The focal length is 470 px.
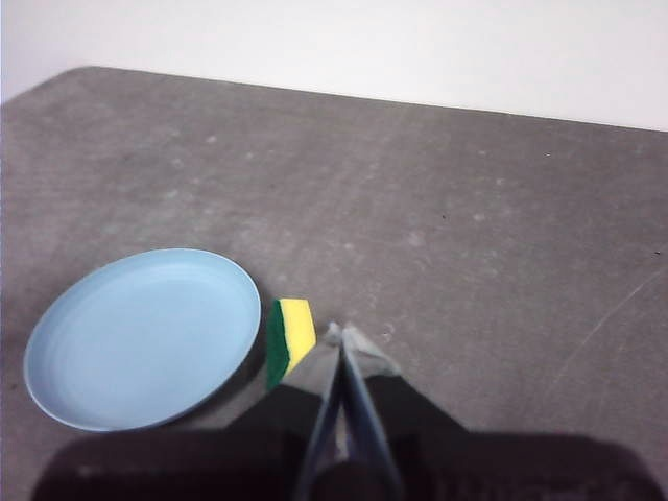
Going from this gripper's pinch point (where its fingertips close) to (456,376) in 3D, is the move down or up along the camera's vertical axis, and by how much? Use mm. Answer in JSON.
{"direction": "down", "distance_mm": 81}

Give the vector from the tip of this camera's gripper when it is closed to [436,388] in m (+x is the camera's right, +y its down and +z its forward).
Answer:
(0.078, 0.089, 0.255)

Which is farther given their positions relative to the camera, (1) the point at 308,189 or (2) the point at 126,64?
(2) the point at 126,64

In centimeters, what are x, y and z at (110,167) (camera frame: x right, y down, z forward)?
(-32.5, -11.5, 66.3)

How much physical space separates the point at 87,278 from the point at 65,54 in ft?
2.317

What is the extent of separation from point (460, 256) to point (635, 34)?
0.409 m

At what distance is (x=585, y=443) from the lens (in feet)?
0.189

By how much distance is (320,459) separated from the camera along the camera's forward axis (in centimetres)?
9.4

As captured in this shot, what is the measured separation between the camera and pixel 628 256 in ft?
1.626

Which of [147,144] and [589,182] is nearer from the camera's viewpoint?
[589,182]

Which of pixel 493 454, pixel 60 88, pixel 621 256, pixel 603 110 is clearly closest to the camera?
pixel 493 454

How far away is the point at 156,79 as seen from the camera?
2.932 ft

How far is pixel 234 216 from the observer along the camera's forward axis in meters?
0.570

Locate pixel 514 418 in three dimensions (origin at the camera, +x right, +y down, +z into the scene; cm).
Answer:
(13.3, 13.1, 36.7)

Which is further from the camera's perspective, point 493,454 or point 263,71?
point 263,71

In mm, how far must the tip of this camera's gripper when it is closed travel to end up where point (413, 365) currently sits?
289

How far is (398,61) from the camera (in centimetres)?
75.2

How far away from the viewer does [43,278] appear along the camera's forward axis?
50.2 cm

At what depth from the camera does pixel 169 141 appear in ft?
2.343

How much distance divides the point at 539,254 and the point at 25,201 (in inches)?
24.75

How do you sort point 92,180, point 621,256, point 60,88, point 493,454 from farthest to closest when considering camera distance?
point 60,88, point 92,180, point 621,256, point 493,454

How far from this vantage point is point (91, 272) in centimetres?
50.5

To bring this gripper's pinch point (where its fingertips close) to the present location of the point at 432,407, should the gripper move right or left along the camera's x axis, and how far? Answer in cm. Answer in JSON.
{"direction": "right", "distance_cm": 1.7}

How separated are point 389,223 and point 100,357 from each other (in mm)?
325

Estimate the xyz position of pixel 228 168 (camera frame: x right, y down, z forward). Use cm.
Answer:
(-15.8, -11.2, 65.2)

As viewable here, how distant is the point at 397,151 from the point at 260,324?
1.135ft

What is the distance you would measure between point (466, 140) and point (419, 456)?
2.227 ft
